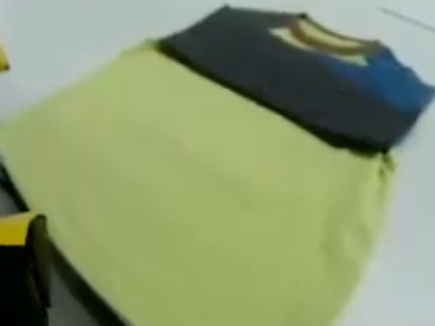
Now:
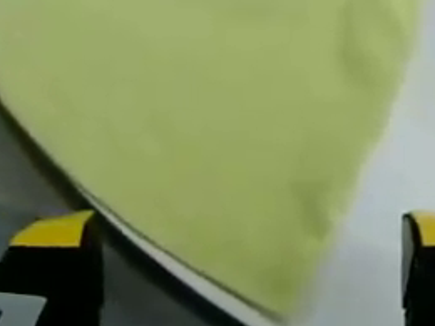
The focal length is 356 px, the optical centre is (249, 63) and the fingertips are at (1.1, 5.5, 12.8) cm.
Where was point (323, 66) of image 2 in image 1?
[309, 257]
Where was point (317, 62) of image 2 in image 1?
[304, 255]
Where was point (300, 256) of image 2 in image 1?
out of view
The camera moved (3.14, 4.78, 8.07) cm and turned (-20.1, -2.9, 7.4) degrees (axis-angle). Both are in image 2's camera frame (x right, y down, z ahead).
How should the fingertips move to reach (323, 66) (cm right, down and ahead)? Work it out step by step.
Same point in image 1: (309, 257)
Lens distortion: too large to triangulate
Depth by eye: about 18.4 cm
Right of the camera = (x - centre x) * depth / focal length = (323 - 249) * 18.4 / 356 = 3.8 cm
Down from the camera = (y - centre y) * depth / focal length = (66 - 63) * 18.4 / 356 = 0.2 cm
Offset = (right, down, depth) - fingertips = (3.8, 0.2, 18.4) - (1.1, 5.5, 12.8) = (2.7, -5.3, 5.6) cm
Is that point where the fingertips would close? no
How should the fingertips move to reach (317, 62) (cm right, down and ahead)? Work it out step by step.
Same point in image 1: (304, 255)
Lens distortion: too large to triangulate
Depth by eye: about 18.6 cm
Right of the camera = (x - centre x) * depth / focal length = (317 - 249) * 18.6 / 356 = 3.6 cm
Down from the camera = (y - centre y) * depth / focal length = (62 - 63) * 18.6 / 356 = -0.1 cm
Offset = (right, down, depth) - fingertips = (3.6, -0.1, 18.6) - (1.1, 5.5, 12.8) = (2.5, -5.6, 5.8) cm
Is that point where the fingertips would close? no
